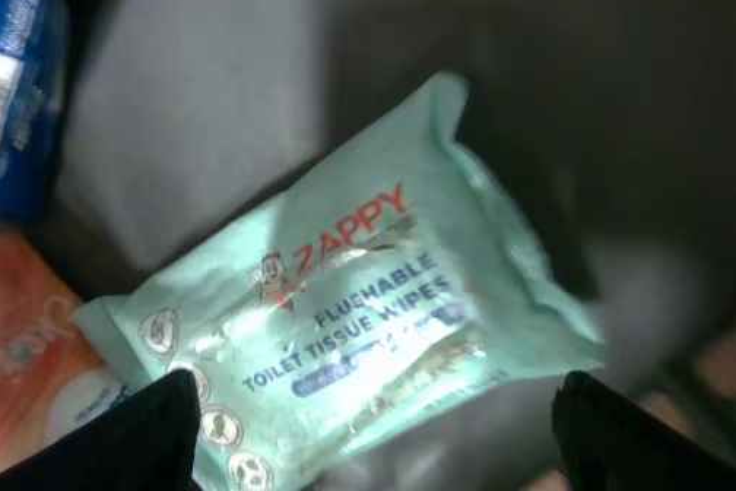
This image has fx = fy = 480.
gripper translation to the pale green packet located at (368, 301) - 0.1 cm to the left, 0.8 cm up, 2.2 cm forward
approach-axis distance from the fingertips to the orange packet located at (9, 382) - 2.1 cm
the orange packet located at (9, 382) left-right relation to gripper - left
